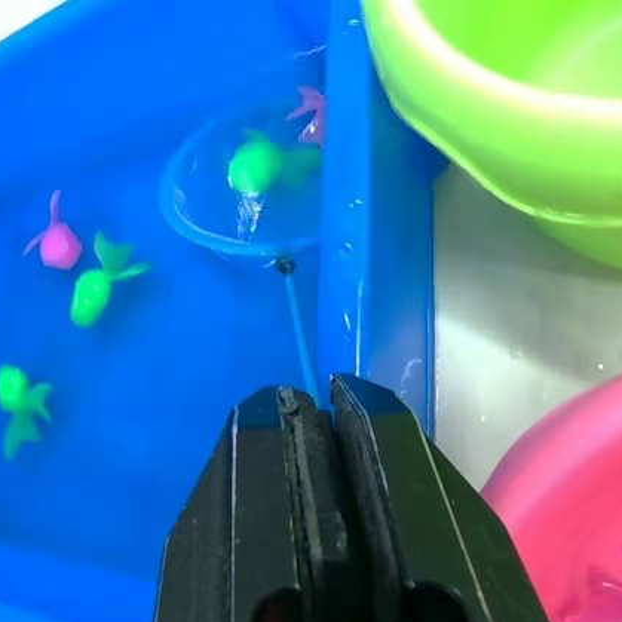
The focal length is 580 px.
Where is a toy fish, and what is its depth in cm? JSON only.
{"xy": [94, 285], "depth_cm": 22.5}
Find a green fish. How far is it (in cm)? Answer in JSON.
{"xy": [262, 164], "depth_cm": 19.0}
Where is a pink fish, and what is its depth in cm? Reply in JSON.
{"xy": [60, 248], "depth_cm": 23.6}
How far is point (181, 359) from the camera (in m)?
0.206
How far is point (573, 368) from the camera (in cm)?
15.2
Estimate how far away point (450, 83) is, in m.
0.098
